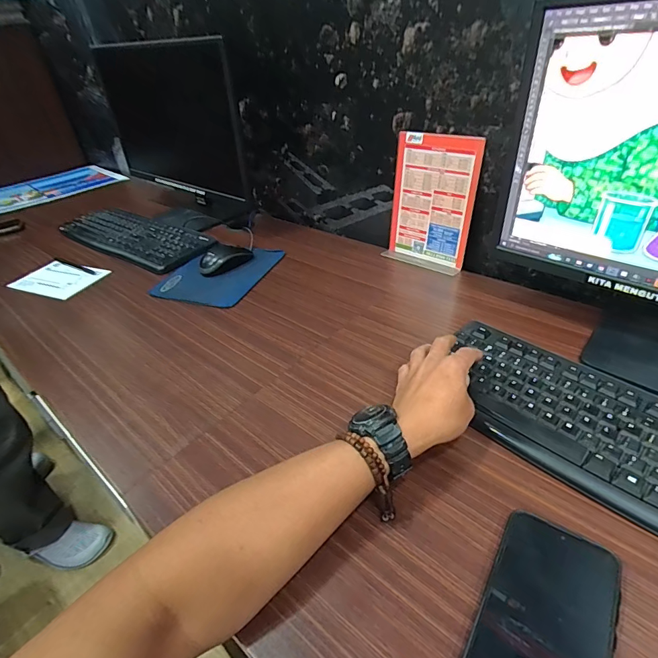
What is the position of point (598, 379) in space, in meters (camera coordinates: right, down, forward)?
(0.299, 0.056, 0.448)

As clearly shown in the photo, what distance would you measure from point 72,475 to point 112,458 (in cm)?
121.3

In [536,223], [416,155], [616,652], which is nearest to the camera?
[616,652]

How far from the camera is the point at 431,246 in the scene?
2.404 ft

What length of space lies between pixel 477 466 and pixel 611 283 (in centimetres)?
28.7

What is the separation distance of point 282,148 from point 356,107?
0.23 meters

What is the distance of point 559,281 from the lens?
2.122 feet

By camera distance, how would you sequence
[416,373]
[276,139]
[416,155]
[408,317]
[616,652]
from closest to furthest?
[616,652] → [416,373] → [408,317] → [416,155] → [276,139]

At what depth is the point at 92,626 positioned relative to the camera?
0.789ft

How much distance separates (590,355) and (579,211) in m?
0.18

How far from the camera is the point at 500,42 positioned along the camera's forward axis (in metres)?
0.54

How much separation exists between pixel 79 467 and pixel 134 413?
116.2 centimetres

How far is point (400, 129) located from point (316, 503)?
2.023 feet

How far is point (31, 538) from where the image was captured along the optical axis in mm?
1078

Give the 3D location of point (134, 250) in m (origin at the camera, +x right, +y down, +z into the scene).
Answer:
(-0.410, -0.166, 0.850)

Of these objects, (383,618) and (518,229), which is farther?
(518,229)

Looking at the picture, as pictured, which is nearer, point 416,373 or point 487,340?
point 416,373

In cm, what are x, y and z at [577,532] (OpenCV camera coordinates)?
(20.8, 17.0, 33.8)

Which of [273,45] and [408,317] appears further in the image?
[273,45]

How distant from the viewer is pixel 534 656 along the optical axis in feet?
0.86

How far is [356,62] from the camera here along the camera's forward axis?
68.3 cm

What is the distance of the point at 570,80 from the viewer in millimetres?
428

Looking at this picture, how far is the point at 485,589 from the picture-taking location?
305 millimetres
